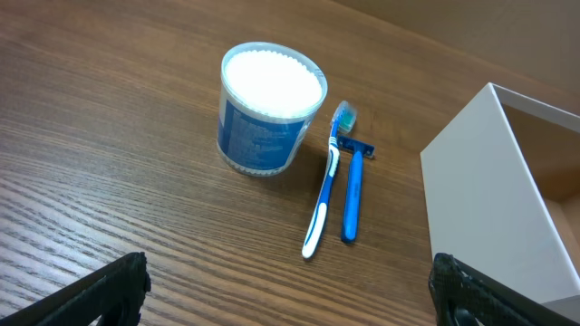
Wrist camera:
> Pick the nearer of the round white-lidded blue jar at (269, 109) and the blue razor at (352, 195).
the round white-lidded blue jar
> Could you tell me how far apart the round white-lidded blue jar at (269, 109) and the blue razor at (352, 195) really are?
11.3 cm
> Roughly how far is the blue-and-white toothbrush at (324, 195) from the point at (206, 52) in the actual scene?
22.6 cm
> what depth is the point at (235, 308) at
19.3 cm
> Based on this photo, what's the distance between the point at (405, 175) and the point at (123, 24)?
36.4 cm
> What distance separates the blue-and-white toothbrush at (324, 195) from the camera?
25.9 cm
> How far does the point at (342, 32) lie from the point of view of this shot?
47.0 cm
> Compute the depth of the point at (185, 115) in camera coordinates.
28.2 cm
